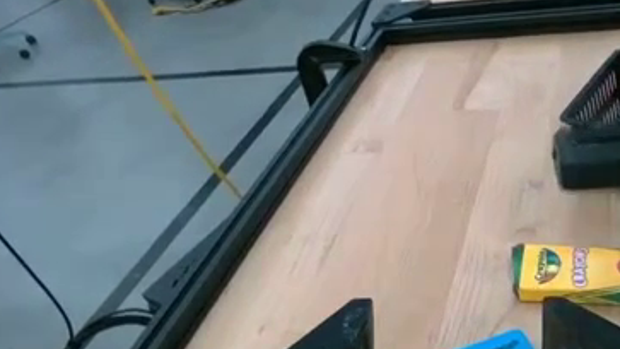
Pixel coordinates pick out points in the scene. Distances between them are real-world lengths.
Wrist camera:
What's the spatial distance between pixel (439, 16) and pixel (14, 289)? Just about 2.02 m.
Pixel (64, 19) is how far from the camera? Roughly 5.46 m from the viewpoint.
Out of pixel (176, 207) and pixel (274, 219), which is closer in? Pixel (274, 219) is nearer.
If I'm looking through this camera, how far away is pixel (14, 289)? About 2.17 m from the camera.
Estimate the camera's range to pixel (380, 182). Maybe 0.45 m.
